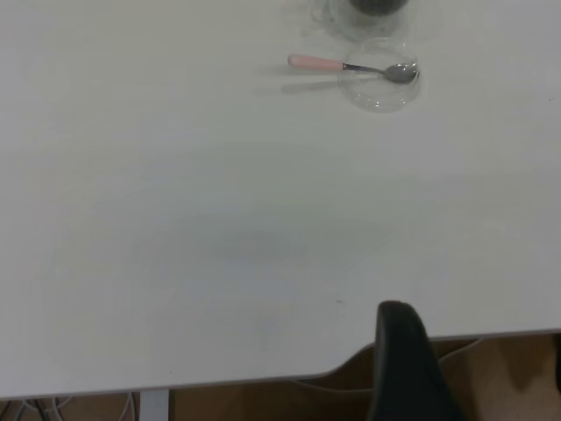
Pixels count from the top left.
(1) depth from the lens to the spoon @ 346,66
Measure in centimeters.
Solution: ~58.1 cm
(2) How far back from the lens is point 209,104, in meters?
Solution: ~0.558 m
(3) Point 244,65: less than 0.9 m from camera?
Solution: Yep
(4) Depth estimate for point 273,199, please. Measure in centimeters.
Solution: ~51.5 cm
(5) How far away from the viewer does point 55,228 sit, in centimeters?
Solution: ~49.5 cm
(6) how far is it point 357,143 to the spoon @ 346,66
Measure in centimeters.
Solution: ~9.5 cm
